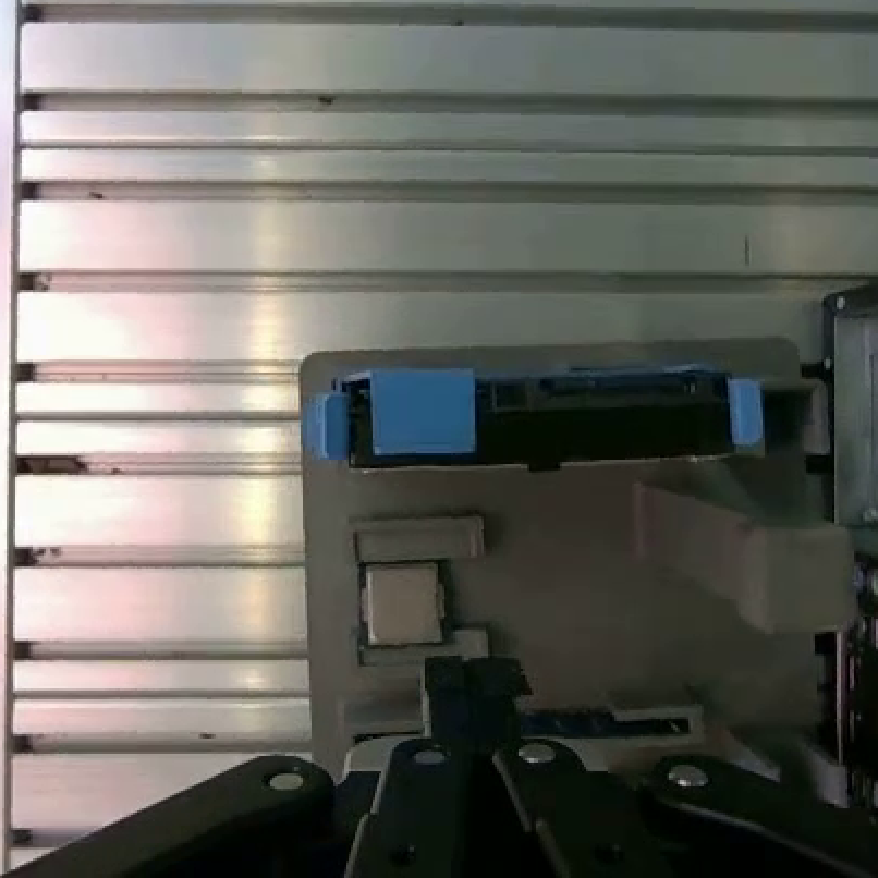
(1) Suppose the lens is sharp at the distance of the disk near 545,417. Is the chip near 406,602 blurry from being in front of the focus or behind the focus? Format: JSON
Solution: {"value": "behind the focus"}
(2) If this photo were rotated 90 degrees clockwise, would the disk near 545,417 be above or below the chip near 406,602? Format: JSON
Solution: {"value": "below"}
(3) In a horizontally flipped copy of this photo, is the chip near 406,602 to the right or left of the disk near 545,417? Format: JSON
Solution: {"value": "right"}
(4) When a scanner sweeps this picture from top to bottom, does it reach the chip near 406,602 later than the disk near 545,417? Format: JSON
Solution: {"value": "yes"}
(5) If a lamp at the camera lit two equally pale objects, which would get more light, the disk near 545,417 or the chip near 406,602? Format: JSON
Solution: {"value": "the disk"}
